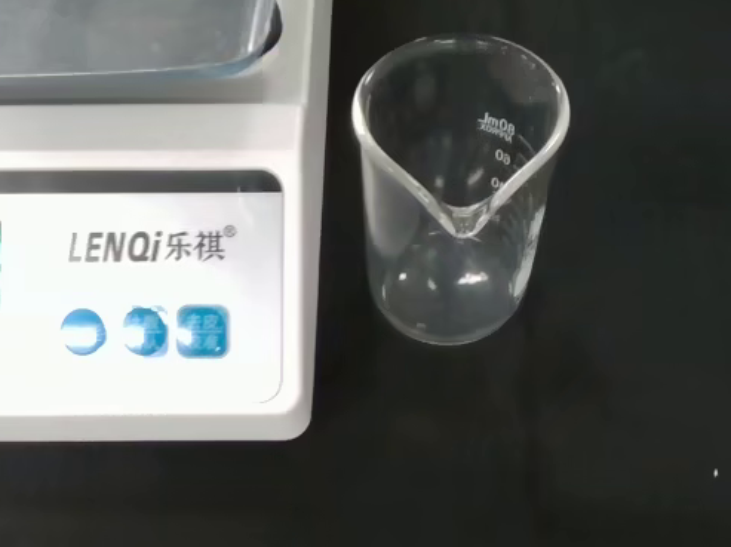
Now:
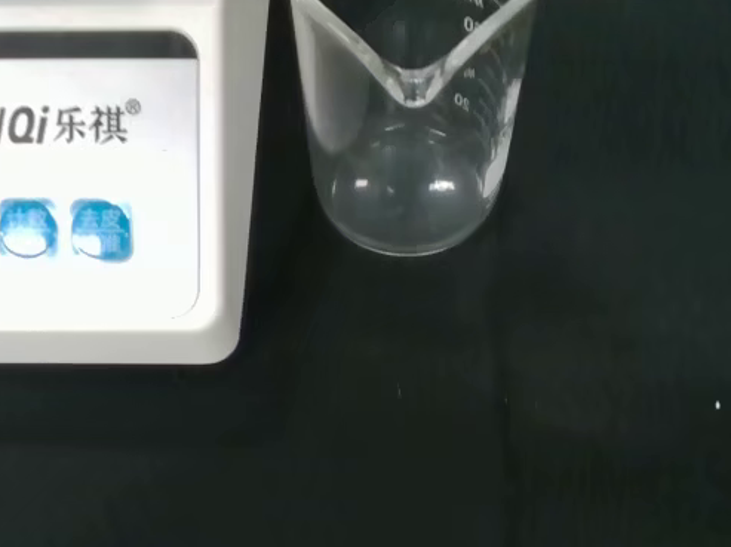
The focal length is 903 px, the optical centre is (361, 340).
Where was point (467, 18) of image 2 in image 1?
[499, 150]
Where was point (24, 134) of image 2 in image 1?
[141, 253]
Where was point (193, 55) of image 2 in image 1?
[279, 190]
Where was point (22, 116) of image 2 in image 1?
[140, 239]
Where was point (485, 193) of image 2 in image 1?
[515, 293]
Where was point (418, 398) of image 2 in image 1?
[463, 467]
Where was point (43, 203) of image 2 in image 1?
[156, 310]
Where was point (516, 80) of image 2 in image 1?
[541, 206]
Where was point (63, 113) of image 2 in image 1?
[172, 237]
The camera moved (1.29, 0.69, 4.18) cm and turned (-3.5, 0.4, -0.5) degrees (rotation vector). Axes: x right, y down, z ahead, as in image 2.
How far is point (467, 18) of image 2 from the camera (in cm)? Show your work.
Same point in image 1: (499, 150)
Lens distortion: small
With the camera's turn undone = (499, 150) rotated by (3.5, -0.4, 0.5) degrees = (496, 93)
Parallax in y = 93 - 18 = 75 px
Pixels from centre = 93 - 340 = -247 px
Depth = (focal length * move down - pixels from centre * move ahead) / parallax = (903 * 0.69 - (-247) * 4.18) / 75 = (623.07 - (-1032.46)) / 75 = 1655.53 / 75 = 22.1 cm
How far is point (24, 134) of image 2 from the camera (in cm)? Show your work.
Same point in image 1: (141, 253)
Lens distortion: small
With the camera's turn undone = (141, 253) rotated by (3.5, -0.4, 0.5) degrees = (134, 195)
Parallax in x = 134 - 24 = 110 px
Pixels from centre = 134 - 361 = -227 px
Depth = (focal length * move right - pixels from centre * move ahead) / parallax = (903 * 1.29 - (-227) * 4.18) / 110 = (1164.87 - (-948.86)) / 110 = 2113.73 / 110 = 19.2 cm
